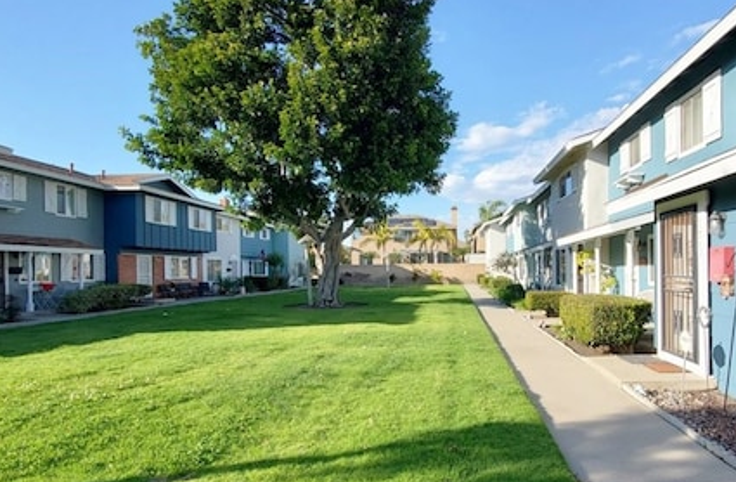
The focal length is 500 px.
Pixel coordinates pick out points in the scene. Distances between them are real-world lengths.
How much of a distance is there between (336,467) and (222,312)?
57.1ft

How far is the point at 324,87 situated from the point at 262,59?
3220mm

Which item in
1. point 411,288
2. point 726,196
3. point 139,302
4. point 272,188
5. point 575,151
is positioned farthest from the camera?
point 411,288

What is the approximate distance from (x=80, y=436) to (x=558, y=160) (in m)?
17.1

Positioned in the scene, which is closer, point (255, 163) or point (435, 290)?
point (255, 163)

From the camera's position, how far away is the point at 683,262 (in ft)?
27.9

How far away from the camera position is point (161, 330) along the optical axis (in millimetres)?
15397

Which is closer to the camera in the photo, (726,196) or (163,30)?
(726,196)

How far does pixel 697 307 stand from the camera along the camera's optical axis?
800 centimetres

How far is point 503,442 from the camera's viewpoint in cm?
508

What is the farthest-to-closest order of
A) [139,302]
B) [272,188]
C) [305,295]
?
[305,295], [139,302], [272,188]

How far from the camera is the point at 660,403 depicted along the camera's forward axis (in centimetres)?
660

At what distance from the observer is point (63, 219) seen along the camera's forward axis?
2423cm

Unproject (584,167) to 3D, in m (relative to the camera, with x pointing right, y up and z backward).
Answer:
(7.35, 2.49, -16.46)

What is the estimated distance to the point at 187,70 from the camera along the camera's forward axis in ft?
62.1

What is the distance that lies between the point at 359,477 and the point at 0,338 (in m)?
13.2

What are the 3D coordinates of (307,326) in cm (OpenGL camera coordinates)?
(-182, -266, -1584)

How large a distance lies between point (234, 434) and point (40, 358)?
7.06m

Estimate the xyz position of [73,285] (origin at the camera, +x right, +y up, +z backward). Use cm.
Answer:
(-1336, -203, -2427)

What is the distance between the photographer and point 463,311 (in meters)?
19.7

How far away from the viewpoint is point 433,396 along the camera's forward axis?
276 inches

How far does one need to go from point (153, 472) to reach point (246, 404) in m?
2.12

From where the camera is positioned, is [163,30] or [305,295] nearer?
[163,30]
